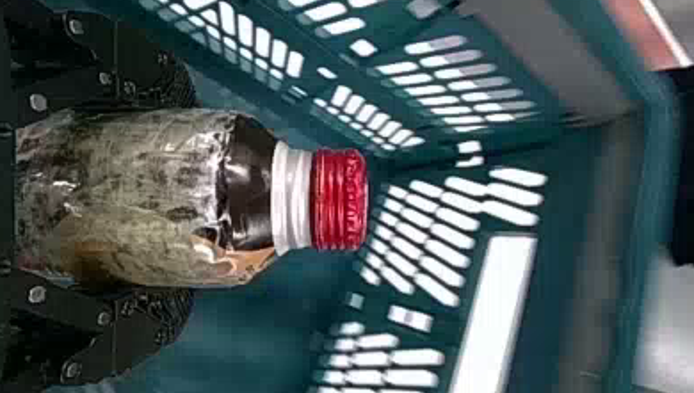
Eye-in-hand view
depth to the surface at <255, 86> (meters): 0.34
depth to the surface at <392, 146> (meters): 0.38
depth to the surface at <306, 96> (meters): 0.34
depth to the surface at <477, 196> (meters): 0.31
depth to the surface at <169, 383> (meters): 0.30
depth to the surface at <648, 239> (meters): 0.20
